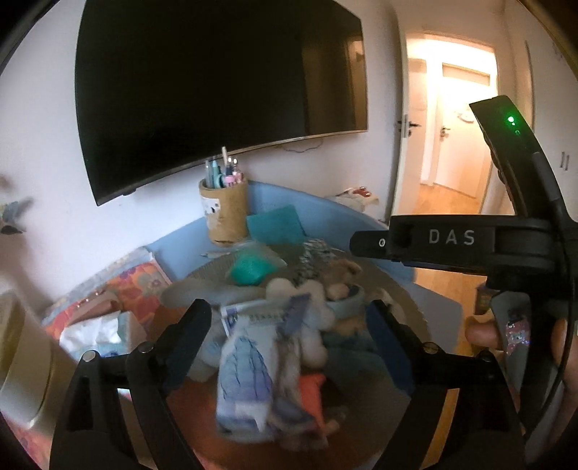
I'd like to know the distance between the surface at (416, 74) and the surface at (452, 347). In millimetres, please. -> ~1825 millimetres
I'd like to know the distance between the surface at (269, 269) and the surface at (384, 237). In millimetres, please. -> ~152 millimetres
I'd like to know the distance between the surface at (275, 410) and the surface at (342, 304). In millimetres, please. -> ~128 millimetres
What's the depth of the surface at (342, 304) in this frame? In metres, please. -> ~0.217 metres
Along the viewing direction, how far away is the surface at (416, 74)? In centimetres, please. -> ~110.3 centimetres
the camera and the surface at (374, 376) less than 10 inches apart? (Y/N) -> Y
